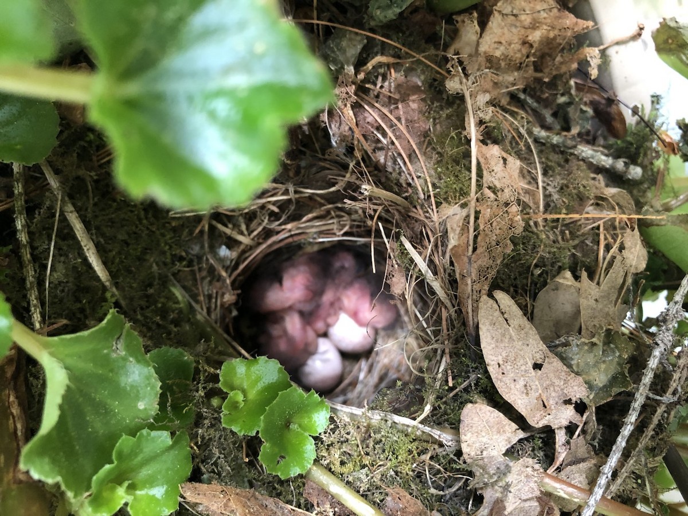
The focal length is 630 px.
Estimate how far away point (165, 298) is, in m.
0.216
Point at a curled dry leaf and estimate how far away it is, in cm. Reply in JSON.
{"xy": [488, 229], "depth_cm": 19.4}
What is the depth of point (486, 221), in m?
0.194
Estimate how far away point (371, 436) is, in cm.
19.4
